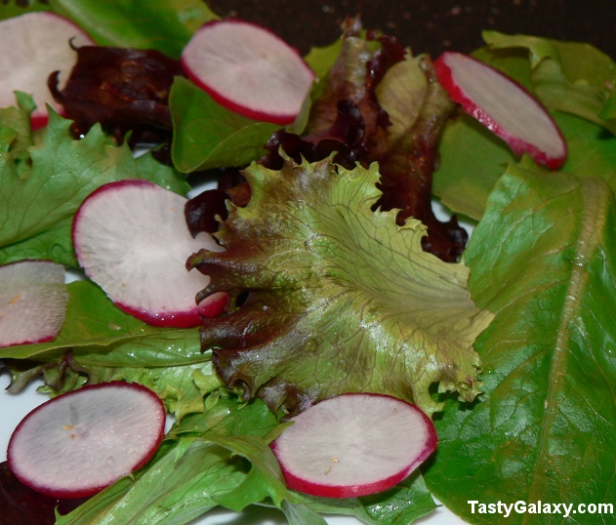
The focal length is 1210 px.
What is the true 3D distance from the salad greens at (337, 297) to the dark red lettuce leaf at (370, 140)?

Around 5 cm, point to point.

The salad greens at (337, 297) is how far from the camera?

The camera is 23 cm from the salad greens at (337, 297).

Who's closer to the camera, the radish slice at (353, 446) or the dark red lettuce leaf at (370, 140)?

The radish slice is in front.

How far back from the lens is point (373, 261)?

About 24 cm from the camera.

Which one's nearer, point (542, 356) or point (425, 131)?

The closer one is point (542, 356).

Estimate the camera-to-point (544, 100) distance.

Roughly 31 cm from the viewpoint.

